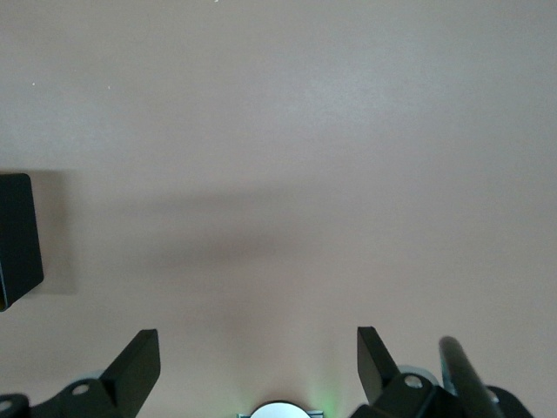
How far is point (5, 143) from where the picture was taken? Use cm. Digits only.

62.9

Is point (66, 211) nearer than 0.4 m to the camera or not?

nope

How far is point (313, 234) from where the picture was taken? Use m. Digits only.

0.644

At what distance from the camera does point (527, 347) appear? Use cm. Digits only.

67.7

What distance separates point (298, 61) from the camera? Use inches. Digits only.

22.7

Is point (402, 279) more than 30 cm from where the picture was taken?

yep

